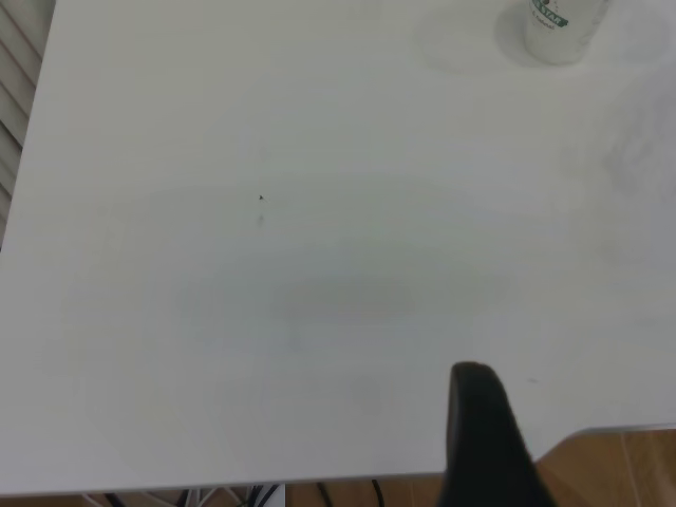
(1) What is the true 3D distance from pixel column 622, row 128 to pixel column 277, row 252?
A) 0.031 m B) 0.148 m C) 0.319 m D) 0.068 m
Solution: C
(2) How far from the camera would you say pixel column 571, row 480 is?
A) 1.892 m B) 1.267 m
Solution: B
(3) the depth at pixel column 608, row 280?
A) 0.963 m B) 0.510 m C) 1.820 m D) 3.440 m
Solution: B
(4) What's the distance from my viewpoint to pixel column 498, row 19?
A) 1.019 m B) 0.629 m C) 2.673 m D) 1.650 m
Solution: B
